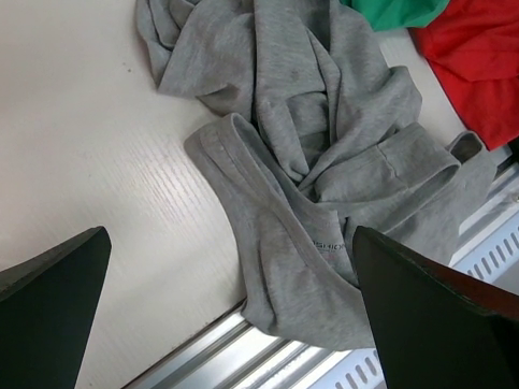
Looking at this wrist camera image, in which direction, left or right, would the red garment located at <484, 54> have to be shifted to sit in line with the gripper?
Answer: left
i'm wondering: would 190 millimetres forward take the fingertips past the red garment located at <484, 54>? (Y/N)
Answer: N
